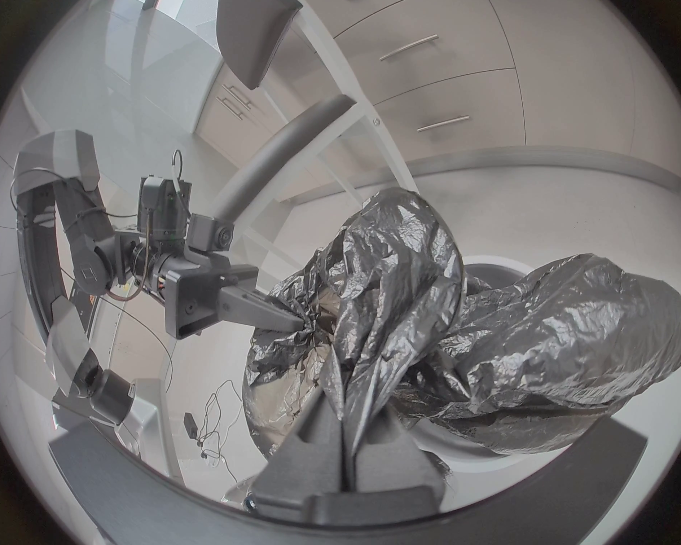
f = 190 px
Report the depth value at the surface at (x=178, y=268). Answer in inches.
4.8in.

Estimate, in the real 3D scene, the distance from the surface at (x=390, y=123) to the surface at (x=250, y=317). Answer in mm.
About 626mm.

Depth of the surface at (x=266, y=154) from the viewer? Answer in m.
0.235m, roughly.

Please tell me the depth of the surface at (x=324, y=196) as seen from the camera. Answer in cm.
About 101.8cm from the camera.

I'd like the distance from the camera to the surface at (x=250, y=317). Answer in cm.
Somewhere near 13.5cm.

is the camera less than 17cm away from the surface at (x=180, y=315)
Yes.

